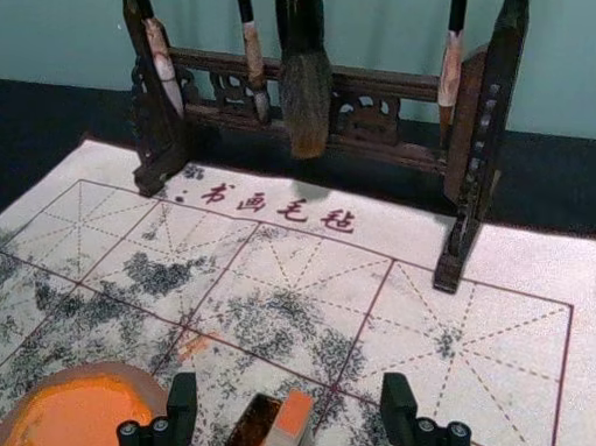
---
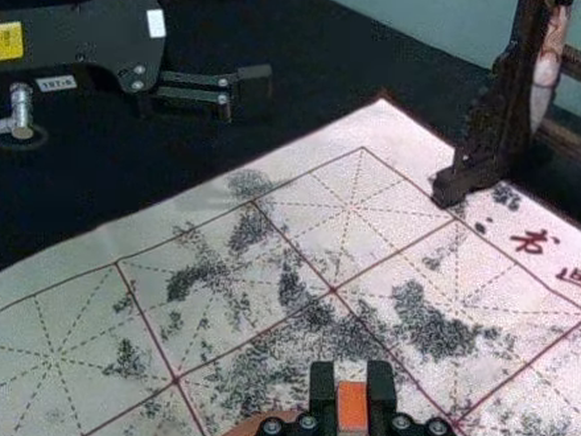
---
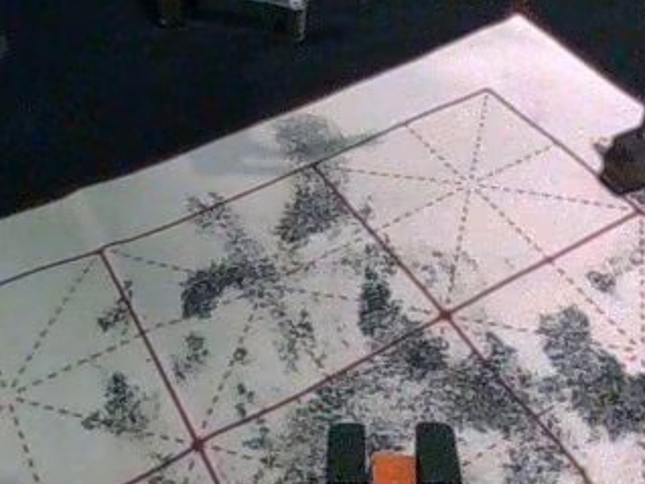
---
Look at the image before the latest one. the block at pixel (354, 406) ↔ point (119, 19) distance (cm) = 23.1
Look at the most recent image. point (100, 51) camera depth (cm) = 42.5
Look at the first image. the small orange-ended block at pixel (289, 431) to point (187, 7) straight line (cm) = 41.3
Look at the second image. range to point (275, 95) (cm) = 46.5
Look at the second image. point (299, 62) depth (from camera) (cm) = 50.7
